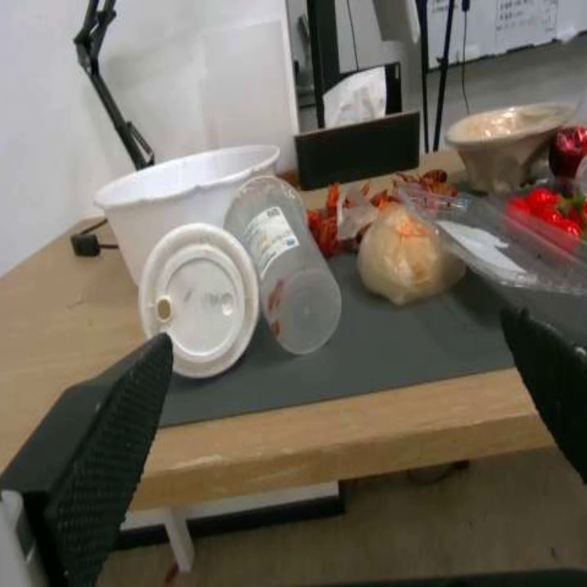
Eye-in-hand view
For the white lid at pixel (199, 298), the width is 3.4 inches.
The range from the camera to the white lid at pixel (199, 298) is 11.5 inches.
